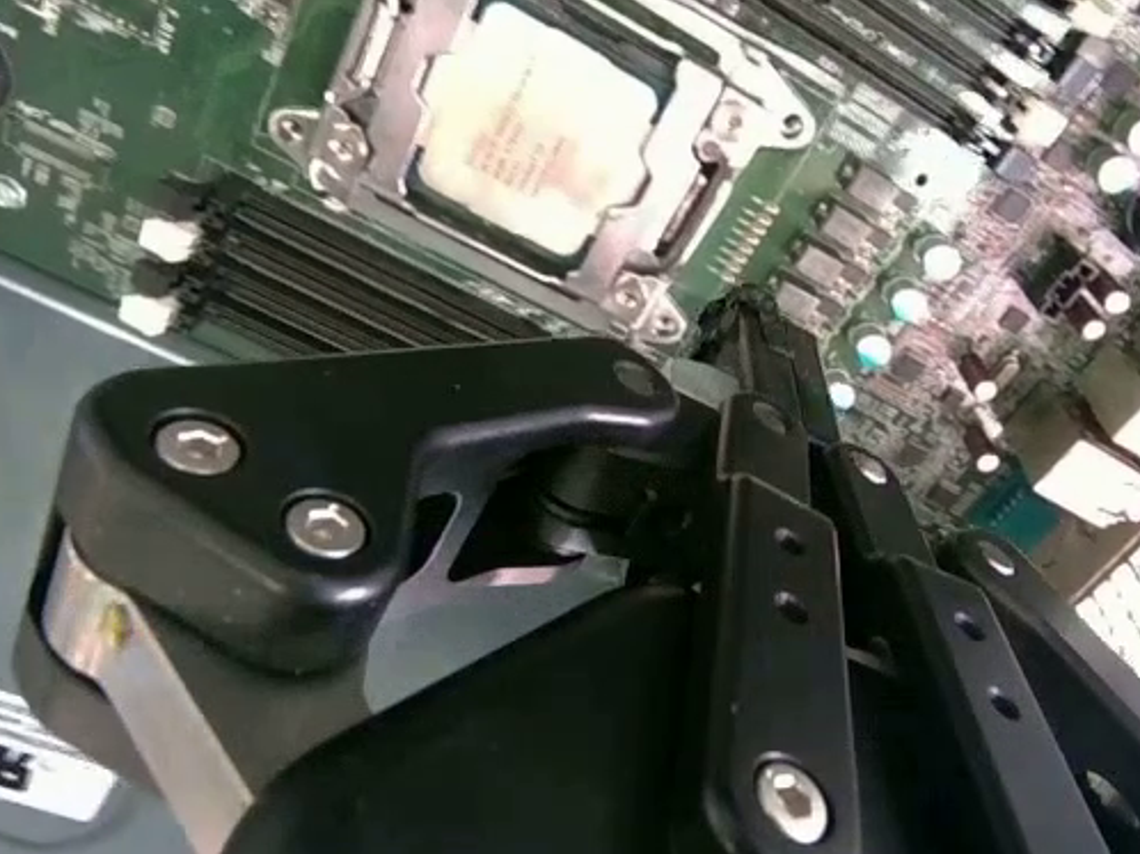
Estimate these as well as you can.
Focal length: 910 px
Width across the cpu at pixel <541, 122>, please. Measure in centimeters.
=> Maybe 4.9 centimeters.
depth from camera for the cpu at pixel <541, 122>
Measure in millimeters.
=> The cpu at pixel <541, 122> sits about 190 millimeters away.
